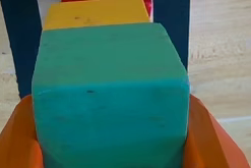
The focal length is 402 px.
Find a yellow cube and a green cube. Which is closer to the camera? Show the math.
Yellow cube: at (96, 13), depth ≈ 15.7 cm
Green cube: at (109, 113), depth ≈ 10.8 cm
Depths: 10.8 < 15.7
Closer to the camera: green cube
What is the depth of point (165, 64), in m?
0.11
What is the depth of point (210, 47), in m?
0.23
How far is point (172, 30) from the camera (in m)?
0.22
